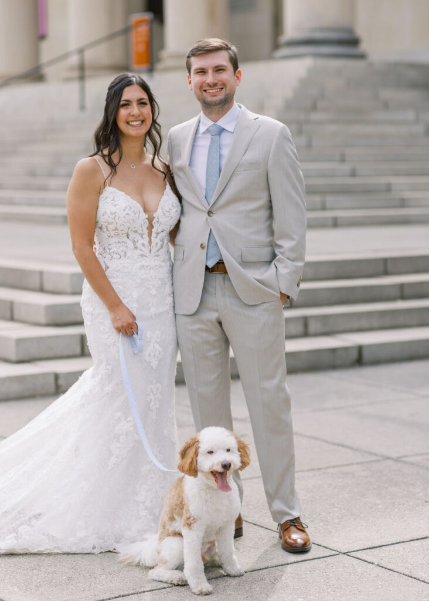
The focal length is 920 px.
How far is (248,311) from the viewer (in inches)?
174

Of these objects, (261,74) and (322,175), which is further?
(261,74)

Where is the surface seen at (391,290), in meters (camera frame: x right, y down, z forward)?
(1.86, -0.11, 9.68)

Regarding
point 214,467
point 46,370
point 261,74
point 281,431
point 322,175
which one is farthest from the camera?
point 261,74

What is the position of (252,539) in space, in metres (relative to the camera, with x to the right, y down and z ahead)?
(0.19, 1.17, 4.52)

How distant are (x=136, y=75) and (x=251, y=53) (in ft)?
81.7

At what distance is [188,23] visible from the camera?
21969mm

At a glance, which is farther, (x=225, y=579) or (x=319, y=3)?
(x=319, y=3)

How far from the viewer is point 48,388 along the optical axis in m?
7.33

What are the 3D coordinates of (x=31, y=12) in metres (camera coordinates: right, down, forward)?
(-5.62, -8.82, 28.14)

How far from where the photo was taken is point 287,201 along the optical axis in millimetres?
4383

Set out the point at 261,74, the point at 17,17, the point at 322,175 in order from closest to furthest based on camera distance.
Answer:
the point at 322,175, the point at 261,74, the point at 17,17

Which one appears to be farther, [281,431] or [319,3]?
[319,3]

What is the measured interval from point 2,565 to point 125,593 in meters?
0.71

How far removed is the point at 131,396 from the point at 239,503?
2.70ft

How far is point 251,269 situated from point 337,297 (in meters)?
5.10

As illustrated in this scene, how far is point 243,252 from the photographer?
441 centimetres

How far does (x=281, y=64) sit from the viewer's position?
1906cm

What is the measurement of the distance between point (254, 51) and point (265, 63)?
9398 mm

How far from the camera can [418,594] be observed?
3824 mm

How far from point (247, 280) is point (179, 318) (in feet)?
1.42

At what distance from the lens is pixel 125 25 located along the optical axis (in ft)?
86.8

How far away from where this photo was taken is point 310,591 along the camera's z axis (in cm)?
389
